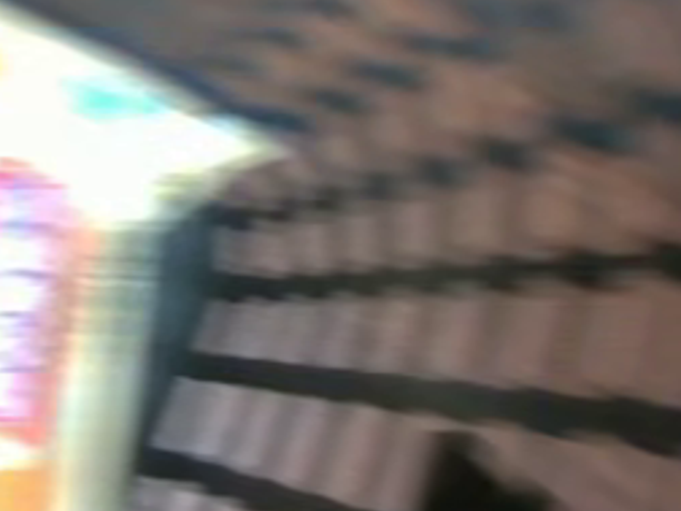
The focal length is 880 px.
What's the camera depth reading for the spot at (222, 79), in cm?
The depth is 28.8cm.
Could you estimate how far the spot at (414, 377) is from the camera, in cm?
That's 24.7cm.
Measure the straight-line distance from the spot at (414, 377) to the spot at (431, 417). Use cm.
I get 1.4cm.
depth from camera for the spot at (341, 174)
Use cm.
Around 29.3cm.
